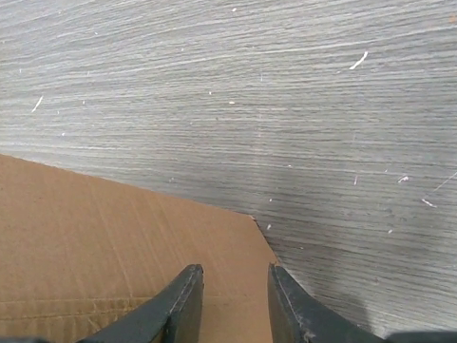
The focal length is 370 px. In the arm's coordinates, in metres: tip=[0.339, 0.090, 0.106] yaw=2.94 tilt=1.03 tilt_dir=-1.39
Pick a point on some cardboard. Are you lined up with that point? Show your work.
Cardboard: at (50, 252)
Where the gripper would land if lowered vertically: (315, 260)
Error right in the picture ≈ -0.033 m
Error up in the picture ≈ 0.008 m
Picture right, in the arm's axes = (cos(yaw), sin(yaw)) = (cos(2.94), sin(2.94)) = (-0.980, 0.200)
Picture up, in the arm's axes = (-sin(yaw), cos(yaw)) = (-0.200, -0.980)
Move = error right * picture right + error up * picture up = -0.033 * (-0.980, 0.200) + 0.008 * (-0.200, -0.980) = (0.031, -0.014) m
Goal = tip + move = (0.339, 0.090) + (0.031, -0.014) = (0.370, 0.076) m
Length of the move = sqrt(0.031^2 + (-0.014)^2) = 0.034 m
Lined up (within 0.02 m)? 0.034 >= 0.02, so no
